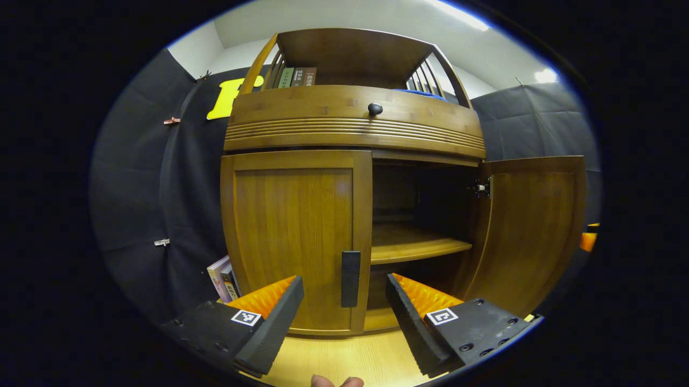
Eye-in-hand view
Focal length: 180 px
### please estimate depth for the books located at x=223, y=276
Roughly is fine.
39 cm

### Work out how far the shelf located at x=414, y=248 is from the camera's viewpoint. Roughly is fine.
36 cm

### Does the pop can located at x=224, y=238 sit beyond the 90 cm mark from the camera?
not found

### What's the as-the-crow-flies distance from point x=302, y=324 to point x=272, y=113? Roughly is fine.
54 cm

